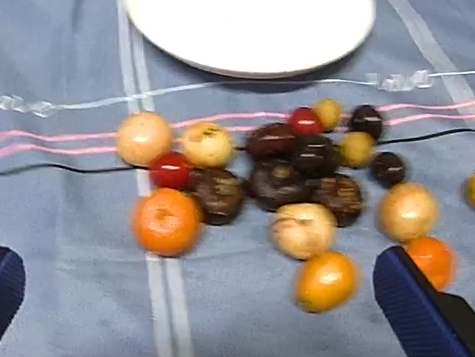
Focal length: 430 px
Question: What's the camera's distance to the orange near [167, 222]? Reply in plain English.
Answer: The distance between the lens and the orange near [167, 222] is 27.7 cm.

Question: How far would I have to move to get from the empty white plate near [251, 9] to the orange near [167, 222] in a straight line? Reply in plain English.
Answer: The vector from the empty white plate near [251, 9] to the orange near [167, 222] has a length of 26.6 cm.

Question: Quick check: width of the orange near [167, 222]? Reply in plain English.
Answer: The orange near [167, 222] has a width of 4.8 cm.

